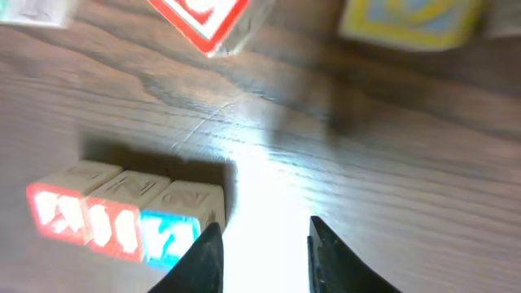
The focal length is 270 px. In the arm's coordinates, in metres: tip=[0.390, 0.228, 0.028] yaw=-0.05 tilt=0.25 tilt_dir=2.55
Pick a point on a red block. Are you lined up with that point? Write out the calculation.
Red block: at (116, 241)
Where the gripper would land: (275, 191)
Gap right in the image ≈ -0.071 m
Gap up in the image ≈ -0.020 m
Image right, in the arm's axes = (cos(yaw), sin(yaw)) = (cos(-0.05), sin(-0.05)) = (0.999, -0.050)
Image up, in the arm's axes = (-sin(yaw), cos(yaw)) = (0.050, 0.999)
Move = gap right · image right + gap up · image up = -0.071 · (0.999, -0.050) + (-0.020) · (0.050, 0.999) = (-0.072, -0.016) m
Goal = tip + move = (0.390, 0.228) + (-0.072, -0.016) = (0.318, 0.212) m
Distance to move = √((-0.072)² + (-0.016)²) = 0.074 m
Lined up (within 0.02 m)? 0.074 ≥ 0.02, so no
